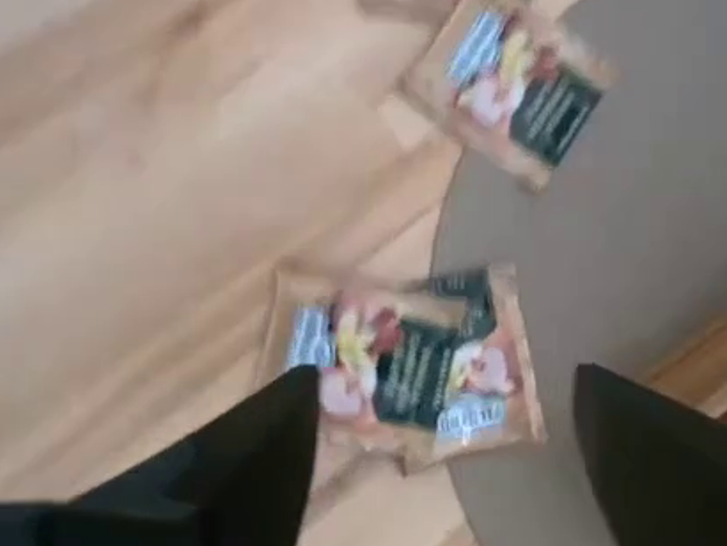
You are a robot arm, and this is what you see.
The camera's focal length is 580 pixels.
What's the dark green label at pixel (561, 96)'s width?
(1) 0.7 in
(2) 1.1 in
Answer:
2
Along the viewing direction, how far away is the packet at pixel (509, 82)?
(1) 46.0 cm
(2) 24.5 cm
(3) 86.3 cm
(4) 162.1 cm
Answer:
2
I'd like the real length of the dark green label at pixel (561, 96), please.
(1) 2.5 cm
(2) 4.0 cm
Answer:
2
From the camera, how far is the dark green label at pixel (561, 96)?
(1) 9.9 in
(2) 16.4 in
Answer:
1
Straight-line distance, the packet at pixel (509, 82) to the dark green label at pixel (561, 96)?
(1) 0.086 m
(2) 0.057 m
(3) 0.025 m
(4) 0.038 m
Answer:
3
